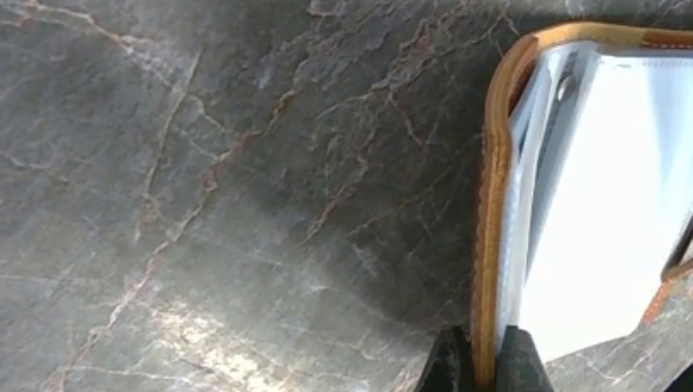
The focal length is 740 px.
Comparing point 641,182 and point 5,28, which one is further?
point 641,182

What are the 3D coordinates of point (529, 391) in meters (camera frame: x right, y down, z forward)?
(0.026, 0.028, 0.102)

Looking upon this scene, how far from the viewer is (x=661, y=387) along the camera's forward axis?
299mm

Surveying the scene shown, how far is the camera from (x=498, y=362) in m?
0.119

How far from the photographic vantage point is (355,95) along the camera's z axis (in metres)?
0.146

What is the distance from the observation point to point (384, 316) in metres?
0.183

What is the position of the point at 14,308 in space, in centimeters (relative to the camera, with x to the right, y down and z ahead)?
(-5.5, 1.9, 13.6)

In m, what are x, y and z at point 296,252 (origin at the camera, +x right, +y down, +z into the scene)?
(-0.010, 0.012, 0.159)

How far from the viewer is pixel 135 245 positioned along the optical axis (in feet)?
0.461

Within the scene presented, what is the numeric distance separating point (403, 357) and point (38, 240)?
9.8 cm

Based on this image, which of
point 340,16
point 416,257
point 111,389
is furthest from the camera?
point 416,257

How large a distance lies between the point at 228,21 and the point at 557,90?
0.073 meters

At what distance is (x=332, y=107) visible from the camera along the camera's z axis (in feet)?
0.474

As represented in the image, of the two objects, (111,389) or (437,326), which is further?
(437,326)

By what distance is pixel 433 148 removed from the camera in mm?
162

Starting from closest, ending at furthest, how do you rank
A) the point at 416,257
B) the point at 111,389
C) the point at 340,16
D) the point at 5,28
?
the point at 5,28
the point at 340,16
the point at 111,389
the point at 416,257

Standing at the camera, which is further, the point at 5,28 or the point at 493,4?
the point at 493,4

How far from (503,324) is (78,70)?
8.3 centimetres

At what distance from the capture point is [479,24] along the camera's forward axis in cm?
15.0

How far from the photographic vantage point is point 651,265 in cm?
21.2

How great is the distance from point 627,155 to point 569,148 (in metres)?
0.022

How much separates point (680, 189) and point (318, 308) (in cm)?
10.7
